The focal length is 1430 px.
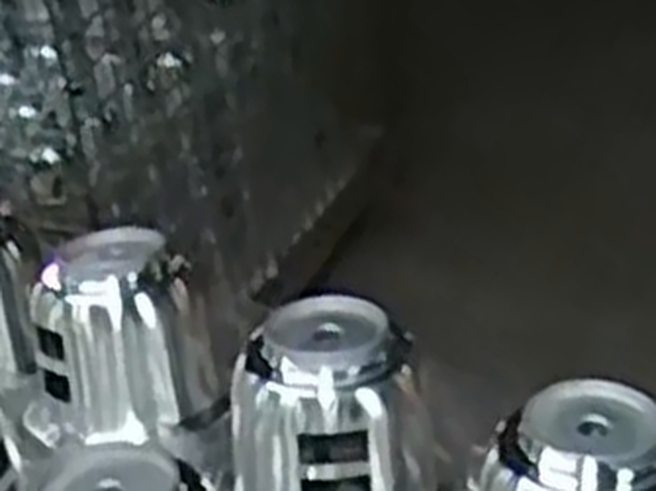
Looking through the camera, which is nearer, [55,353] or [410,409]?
[410,409]

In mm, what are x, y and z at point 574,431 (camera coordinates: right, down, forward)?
(78, 59, 453)

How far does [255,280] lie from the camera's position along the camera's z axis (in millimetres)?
2488

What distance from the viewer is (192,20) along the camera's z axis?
2.39 m

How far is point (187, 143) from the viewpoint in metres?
2.33

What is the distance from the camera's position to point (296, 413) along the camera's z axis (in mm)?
504

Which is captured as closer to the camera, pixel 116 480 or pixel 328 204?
pixel 116 480

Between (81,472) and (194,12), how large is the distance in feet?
6.54

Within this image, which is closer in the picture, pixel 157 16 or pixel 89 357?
pixel 89 357

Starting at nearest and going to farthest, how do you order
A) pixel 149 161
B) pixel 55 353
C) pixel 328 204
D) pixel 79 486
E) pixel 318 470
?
pixel 79 486 < pixel 318 470 < pixel 55 353 < pixel 149 161 < pixel 328 204

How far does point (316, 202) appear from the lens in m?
2.71

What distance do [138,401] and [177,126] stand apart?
1.71 meters

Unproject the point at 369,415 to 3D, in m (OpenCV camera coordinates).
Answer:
(0.015, 0.061, 0.511)

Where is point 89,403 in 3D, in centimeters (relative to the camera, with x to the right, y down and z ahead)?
(-9.7, 6.5, 58.9)

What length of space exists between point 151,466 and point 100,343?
0.456 feet

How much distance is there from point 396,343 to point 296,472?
0.203ft

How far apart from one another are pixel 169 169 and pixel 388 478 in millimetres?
1829

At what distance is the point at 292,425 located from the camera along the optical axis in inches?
19.87

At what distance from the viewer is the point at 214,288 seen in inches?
90.82

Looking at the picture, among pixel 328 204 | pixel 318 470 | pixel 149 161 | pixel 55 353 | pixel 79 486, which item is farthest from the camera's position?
pixel 328 204

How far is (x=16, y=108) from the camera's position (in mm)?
2180

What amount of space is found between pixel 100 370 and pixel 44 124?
5.218ft

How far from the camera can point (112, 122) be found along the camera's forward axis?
2.03 metres
